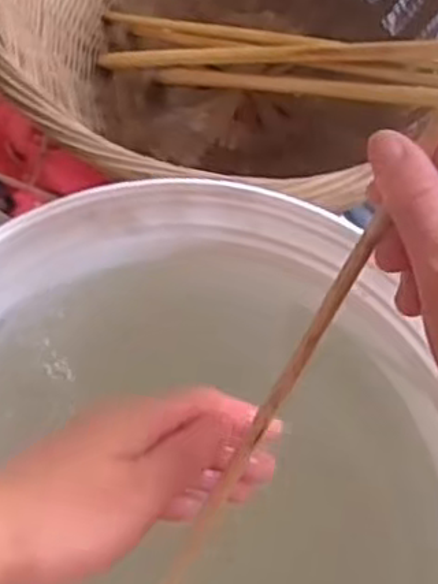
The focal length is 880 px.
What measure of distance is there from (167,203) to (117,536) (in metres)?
0.158

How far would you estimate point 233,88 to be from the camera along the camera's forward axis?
0.804 m

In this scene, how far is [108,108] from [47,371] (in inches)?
14.73

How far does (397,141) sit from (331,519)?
0.387 meters

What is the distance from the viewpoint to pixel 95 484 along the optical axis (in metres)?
0.332

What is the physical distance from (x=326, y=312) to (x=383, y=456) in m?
0.308

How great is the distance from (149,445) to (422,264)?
5.35 inches

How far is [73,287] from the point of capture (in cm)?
47.8

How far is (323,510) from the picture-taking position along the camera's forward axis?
62.7 centimetres

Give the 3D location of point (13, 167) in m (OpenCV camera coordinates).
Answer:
(-0.186, -0.112, 0.779)

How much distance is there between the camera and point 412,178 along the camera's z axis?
0.954 feet

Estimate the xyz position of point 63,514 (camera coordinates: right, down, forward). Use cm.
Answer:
(-5.7, 8.1, 32.6)

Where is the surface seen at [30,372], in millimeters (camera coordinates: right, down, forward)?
(-103, 44, 483)

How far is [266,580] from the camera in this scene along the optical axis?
2.063 feet

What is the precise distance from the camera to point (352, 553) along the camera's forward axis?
0.610m

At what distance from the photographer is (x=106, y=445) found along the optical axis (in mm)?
345

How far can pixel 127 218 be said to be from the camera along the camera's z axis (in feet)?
1.388
